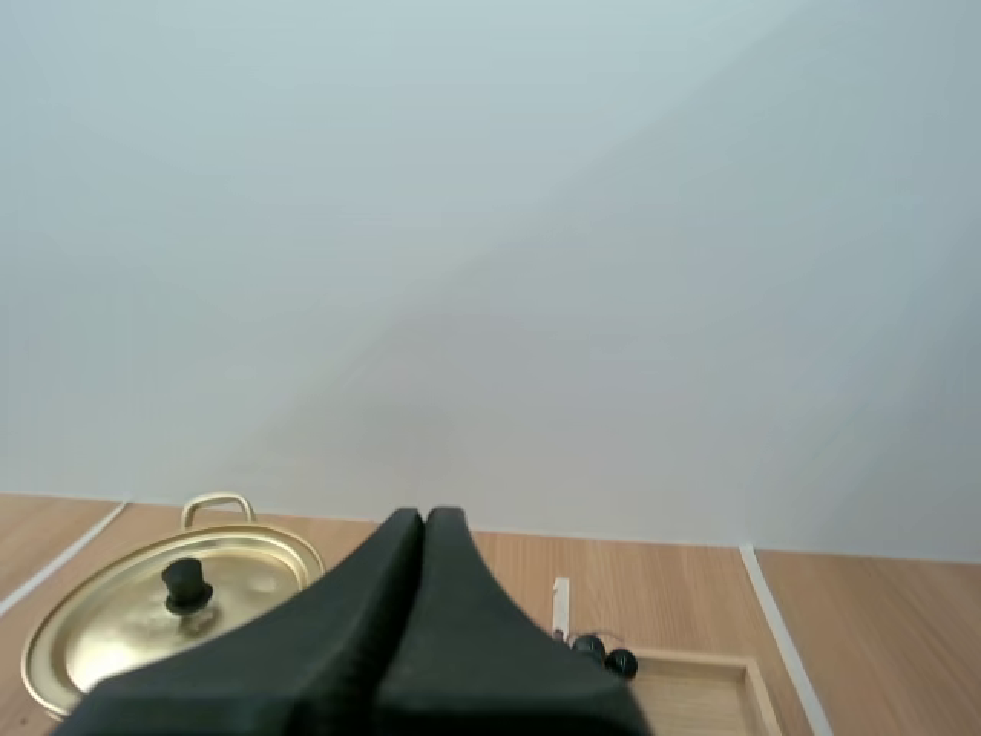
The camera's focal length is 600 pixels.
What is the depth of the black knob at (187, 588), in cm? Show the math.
Actual span ≈ 3.3 cm
Opposite edges: (185, 558), (190, 611)
Apparent span = sqrt((190 - 185)^2 + (611 - 558)^2) = 53 px
Distance from the camera = focal length * actual span / apparent span = 600 * 3.3 / 53 = 37.4 cm
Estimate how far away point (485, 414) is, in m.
0.523
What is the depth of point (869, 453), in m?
0.490
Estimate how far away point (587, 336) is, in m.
0.483
